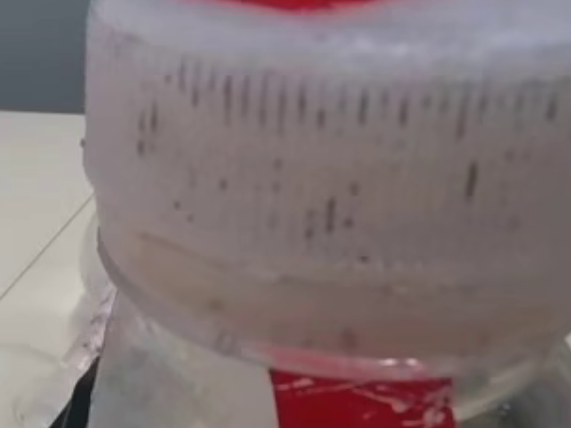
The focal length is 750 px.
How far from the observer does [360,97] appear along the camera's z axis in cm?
6.2

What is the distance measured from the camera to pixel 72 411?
0.226 ft

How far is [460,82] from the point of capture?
63mm

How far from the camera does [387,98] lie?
0.204ft

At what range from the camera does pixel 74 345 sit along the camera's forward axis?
321mm
